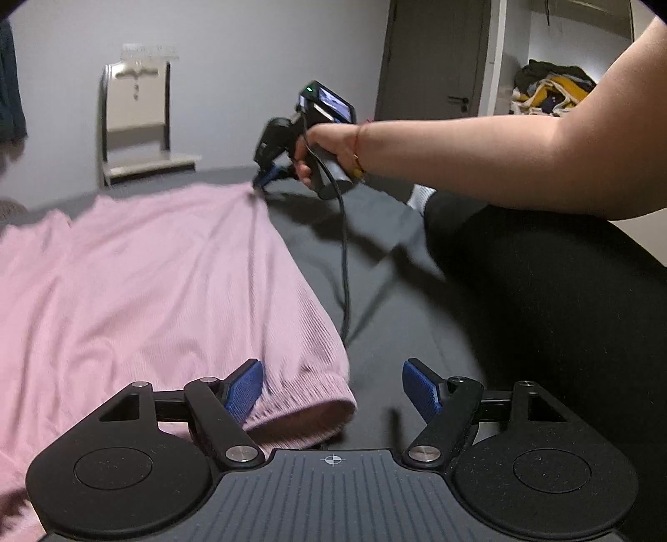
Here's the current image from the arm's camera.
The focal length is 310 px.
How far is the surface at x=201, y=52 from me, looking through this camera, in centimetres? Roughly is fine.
Close to 118 centimetres.
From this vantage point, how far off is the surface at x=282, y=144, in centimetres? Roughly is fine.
About 40 centimetres from the camera.
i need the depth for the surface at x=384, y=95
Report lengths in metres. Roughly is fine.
Its depth is about 2.13 metres.
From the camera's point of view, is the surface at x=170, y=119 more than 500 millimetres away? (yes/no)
Yes
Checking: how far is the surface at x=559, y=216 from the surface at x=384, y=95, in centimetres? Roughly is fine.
roughly 245 centimetres
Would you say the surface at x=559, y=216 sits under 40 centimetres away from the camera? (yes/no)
Yes
